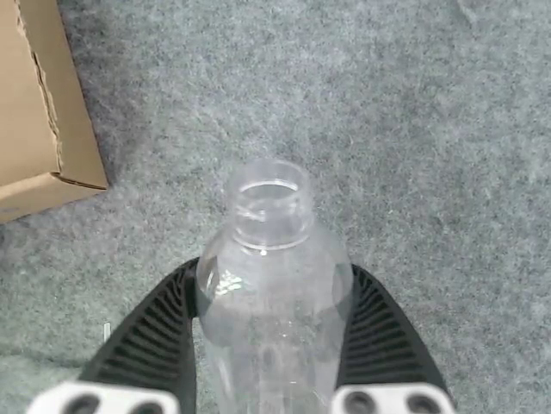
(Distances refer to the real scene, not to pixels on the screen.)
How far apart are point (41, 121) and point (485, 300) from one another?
0.27 m

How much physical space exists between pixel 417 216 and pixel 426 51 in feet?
0.30

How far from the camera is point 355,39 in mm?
220

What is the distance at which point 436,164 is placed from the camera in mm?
217

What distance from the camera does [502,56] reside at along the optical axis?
0.22 m

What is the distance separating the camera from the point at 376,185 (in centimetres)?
21.7

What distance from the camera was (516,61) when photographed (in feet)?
0.72

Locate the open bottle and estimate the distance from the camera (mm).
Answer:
[274,294], 116 mm

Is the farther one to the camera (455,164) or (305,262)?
(455,164)

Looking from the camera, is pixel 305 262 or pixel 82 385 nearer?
pixel 82 385

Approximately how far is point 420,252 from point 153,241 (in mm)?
148

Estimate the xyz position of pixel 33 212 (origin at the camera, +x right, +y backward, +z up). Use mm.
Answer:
(-137, -212, -3)

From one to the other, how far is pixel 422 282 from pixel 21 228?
224 mm

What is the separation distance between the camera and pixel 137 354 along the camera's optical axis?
0.283ft

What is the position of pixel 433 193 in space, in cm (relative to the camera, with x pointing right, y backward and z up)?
(8.3, -21.7, 0.8)

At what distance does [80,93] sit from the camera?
0.694 ft

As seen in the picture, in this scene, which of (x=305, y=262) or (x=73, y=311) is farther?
(x=73, y=311)

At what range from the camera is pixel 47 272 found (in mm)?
215
